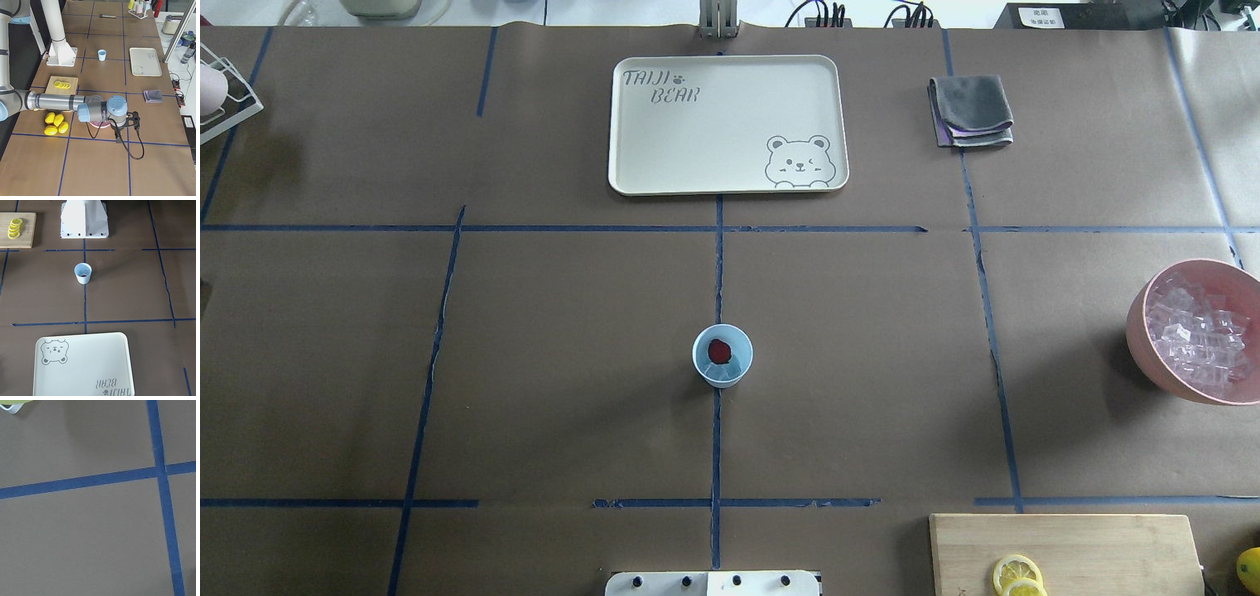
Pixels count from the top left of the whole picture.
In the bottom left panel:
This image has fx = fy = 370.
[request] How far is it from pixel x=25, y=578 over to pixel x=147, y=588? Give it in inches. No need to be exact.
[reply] About 4 in.
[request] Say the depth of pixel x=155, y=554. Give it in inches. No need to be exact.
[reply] About 13 in.
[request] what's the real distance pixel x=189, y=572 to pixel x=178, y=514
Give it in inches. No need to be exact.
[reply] About 2 in.
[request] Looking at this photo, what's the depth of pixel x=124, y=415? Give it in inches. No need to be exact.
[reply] About 13 in.
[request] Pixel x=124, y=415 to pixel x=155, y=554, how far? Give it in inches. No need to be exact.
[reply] About 5 in.
